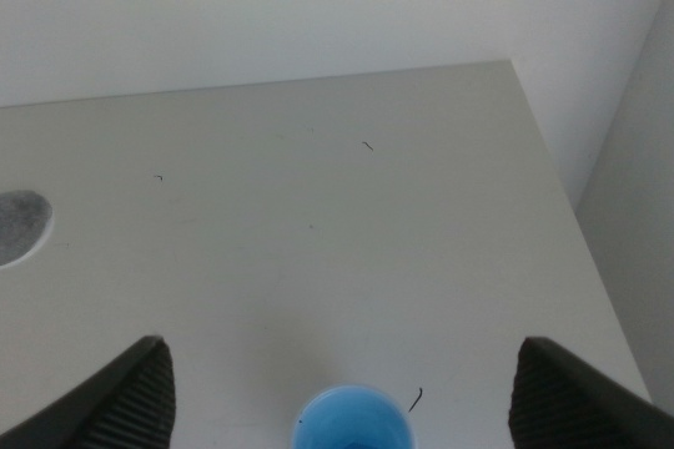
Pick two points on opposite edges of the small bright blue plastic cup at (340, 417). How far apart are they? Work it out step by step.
Physical span ≈ 6.2 cm
Endpoints: (298, 417), (405, 417)
Span in the image = 405 - 298 = 107 px
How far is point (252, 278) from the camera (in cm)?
47.9
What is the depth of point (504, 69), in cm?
60.3
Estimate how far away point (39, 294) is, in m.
0.490
